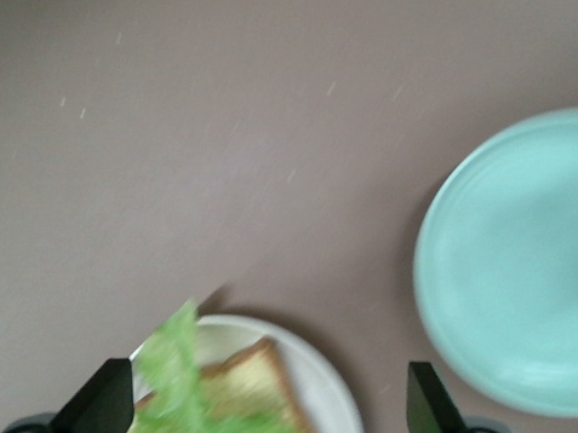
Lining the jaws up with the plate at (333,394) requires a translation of 3 centimetres right and 10 centimetres down.
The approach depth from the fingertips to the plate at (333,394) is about 17 centimetres.
